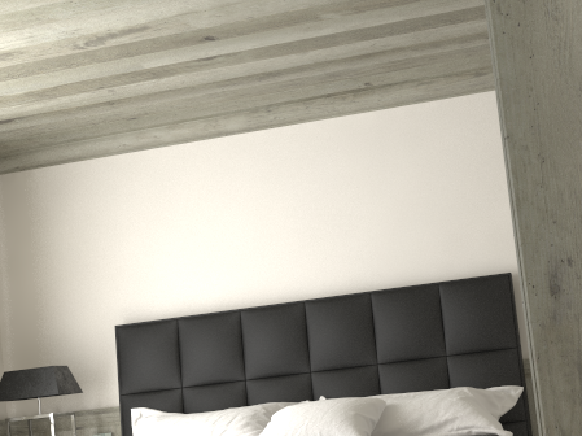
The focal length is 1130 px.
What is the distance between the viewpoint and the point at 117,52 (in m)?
5.52

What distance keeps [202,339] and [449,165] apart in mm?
1768

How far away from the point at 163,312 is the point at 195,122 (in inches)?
45.8

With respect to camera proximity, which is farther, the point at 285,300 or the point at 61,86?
the point at 285,300

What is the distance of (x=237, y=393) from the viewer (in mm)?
6594

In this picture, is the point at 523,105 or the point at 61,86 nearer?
the point at 523,105

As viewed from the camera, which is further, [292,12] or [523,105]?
[292,12]

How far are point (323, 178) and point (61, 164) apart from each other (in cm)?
172

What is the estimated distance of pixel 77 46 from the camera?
537cm

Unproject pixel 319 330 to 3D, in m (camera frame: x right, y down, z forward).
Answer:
(0.17, 0.65, 6.50)

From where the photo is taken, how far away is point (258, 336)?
6602 mm

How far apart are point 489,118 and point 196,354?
7.21 ft

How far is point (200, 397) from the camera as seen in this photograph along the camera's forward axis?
21.8 ft

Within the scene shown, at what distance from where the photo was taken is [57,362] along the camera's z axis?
7.11 m

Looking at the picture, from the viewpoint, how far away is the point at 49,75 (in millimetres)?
5777

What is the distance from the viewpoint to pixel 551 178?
1.50 meters

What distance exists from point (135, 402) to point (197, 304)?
691 mm

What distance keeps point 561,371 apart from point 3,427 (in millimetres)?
6103

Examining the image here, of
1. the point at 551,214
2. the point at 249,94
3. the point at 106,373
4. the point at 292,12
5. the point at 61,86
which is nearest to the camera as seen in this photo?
the point at 551,214

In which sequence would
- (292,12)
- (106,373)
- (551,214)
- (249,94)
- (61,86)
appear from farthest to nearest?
(106,373)
(249,94)
(61,86)
(292,12)
(551,214)

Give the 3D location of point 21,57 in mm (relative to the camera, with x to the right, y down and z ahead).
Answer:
(-1260, -749, 5459)

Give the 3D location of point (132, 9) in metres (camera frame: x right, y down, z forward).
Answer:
(-0.67, -0.89, 4.97)

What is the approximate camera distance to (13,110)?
6.33 m
